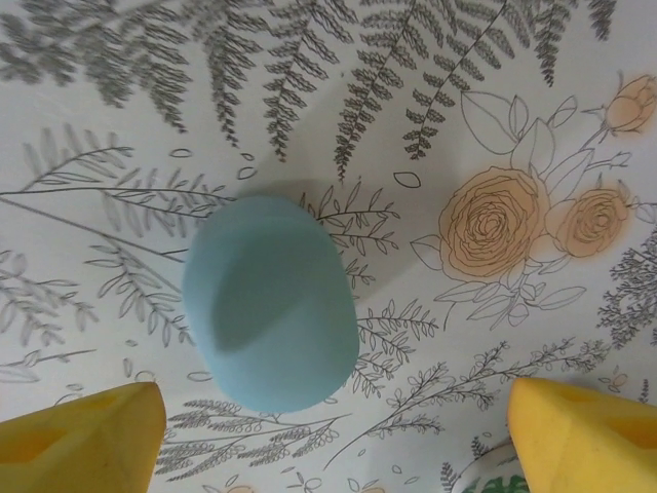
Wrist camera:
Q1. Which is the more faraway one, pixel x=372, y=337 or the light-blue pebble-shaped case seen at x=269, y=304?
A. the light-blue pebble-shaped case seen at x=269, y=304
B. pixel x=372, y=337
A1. B

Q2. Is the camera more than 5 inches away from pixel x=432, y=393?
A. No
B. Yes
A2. B

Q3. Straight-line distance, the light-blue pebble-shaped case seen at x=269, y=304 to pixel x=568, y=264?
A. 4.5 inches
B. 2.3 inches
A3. A

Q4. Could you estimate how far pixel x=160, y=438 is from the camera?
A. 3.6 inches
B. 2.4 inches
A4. A

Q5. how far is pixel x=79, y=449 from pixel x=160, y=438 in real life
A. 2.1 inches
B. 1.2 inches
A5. B

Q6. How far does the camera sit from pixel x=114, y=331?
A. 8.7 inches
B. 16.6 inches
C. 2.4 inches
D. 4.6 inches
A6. D

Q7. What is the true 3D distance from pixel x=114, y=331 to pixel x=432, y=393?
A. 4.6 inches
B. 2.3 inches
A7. A

